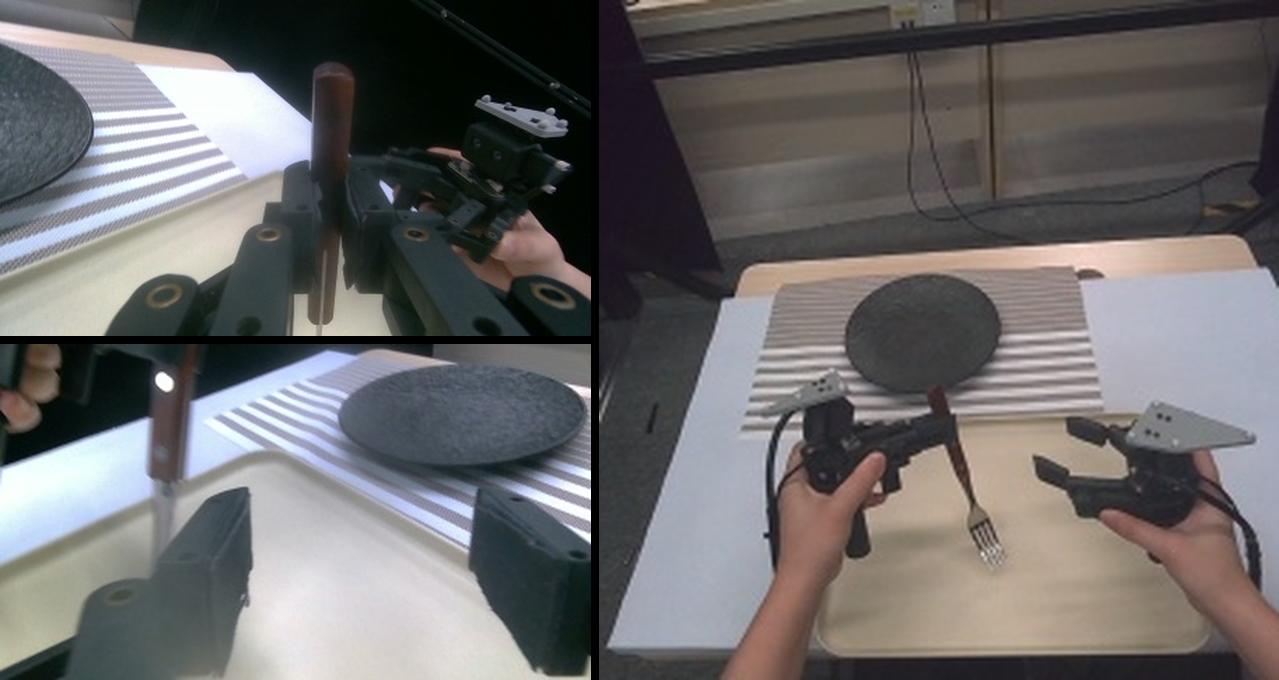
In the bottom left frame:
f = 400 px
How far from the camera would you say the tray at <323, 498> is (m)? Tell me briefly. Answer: The tray at <323, 498> lies at roughly 0.300 meters from the camera.
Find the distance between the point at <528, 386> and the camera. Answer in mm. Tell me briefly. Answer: The point at <528, 386> has a depth from the camera of 361 millimeters.
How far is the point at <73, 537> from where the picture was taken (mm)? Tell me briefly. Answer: From the viewpoint of this photo, the point at <73, 537> is 304 millimeters away.
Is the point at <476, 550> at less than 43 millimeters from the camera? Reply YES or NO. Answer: NO
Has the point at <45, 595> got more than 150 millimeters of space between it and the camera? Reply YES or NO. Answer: YES
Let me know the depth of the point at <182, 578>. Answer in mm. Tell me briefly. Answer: Along the camera's viewing axis, the point at <182, 578> is 72 millimeters out.
